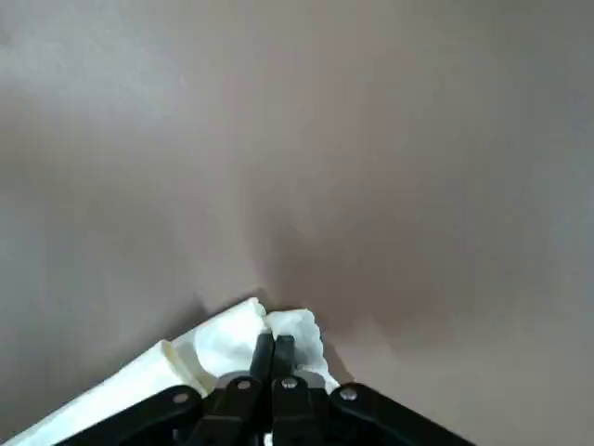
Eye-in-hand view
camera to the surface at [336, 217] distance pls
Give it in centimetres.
16 centimetres
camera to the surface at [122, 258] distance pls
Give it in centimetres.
18 centimetres
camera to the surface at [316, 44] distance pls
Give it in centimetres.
16 centimetres
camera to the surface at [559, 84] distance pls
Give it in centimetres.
14 centimetres
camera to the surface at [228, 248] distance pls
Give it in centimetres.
17 centimetres
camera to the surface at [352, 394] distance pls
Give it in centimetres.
10 centimetres
